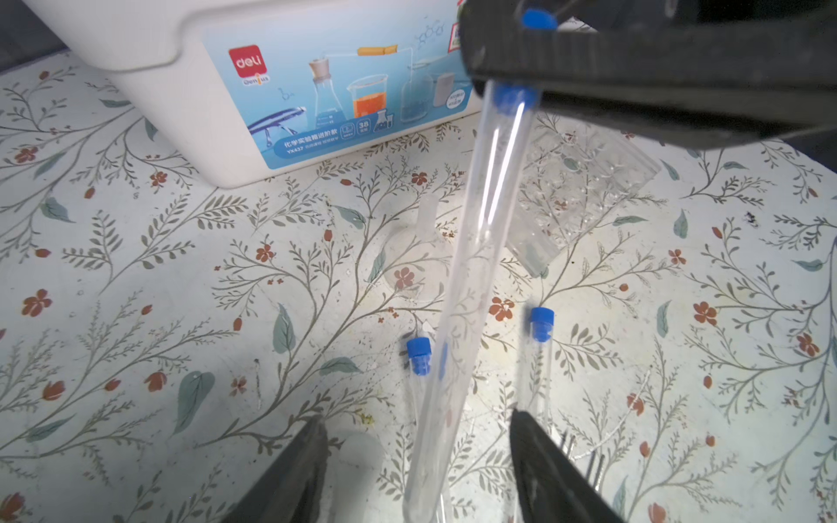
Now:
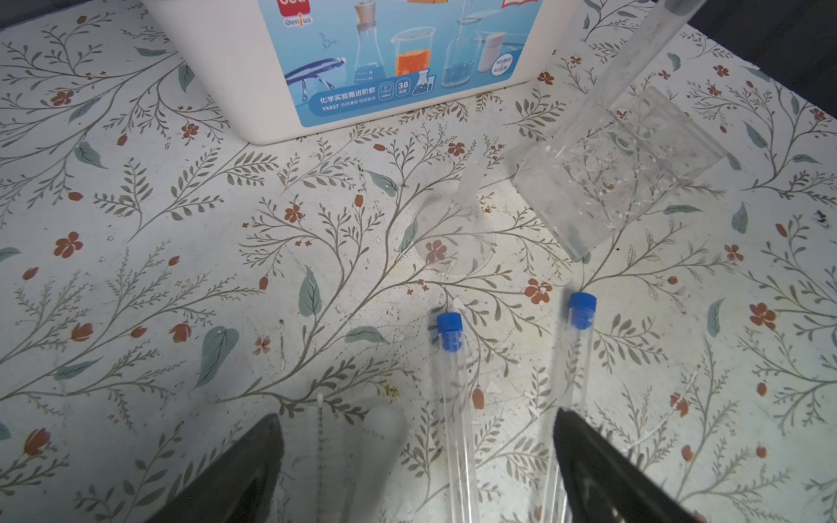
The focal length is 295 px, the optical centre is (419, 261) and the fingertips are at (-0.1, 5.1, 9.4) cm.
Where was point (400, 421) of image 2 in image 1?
[376, 448]
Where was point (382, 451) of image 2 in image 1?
[358, 479]
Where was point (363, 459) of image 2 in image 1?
[341, 489]
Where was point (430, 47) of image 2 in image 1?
[385, 90]
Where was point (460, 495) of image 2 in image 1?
[435, 513]
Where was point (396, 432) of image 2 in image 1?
[371, 459]
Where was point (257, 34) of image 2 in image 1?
[217, 94]
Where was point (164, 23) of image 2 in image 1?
[126, 92]
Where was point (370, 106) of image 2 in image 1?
[334, 145]
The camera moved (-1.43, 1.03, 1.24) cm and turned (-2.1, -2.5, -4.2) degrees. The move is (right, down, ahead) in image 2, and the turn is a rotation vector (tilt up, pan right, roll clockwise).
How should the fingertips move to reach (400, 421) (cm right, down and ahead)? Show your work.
Same point in image 1: (376, 448)
Lens distortion: small
With the camera's turn undone = (376, 448) rotated by (2.1, 2.5, 4.2) degrees = (377, 429)
Parallax in x = 377 - 400 = -23 px
Pixels from centre = 377 - 419 = -42 px
Depth = (focal length * move right - pixels from centre * move ahead) / parallax = (295 * (-1.43) - (-42) * 1.24) / (-23) = (-421.85 - (-52.08)) / (-23) = -369.77 / (-23) = 16.1 cm
Right of the camera ~ -1.0 cm
Down from the camera ~ 8.2 cm
Offset = (right, down, depth) - fingertips = (-1.0, 8.2, 16.1) - (-0.1, 5.1, 9.4) = (-0.9, 3.1, 6.7) cm
Between the fingers? no
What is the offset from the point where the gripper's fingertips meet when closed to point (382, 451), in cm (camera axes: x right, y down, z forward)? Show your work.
Same point in image 1: (358, 479)
Lens distortion: small
With the camera's turn undone = (358, 479) rotated by (2.1, 2.5, 4.2) degrees = (358, 457)
Parallax in x = 358 - 382 = -24 px
Pixels from centre = 358 - 419 = -61 px
Depth = (focal length * move right - pixels from centre * move ahead) / parallax = (295 * (-1.43) - (-61) * 1.24) / (-24) = (-421.85 - (-75.64)) / (-24) = -346.21 / (-24) = 14.4 cm
Right of the camera ~ -1.8 cm
Down from the camera ~ 8.7 cm
Offset = (right, down, depth) - fingertips = (-1.8, 8.7, 14.4) - (-0.1, 5.1, 9.4) = (-1.7, 3.6, 5.0) cm
Between the fingers? no
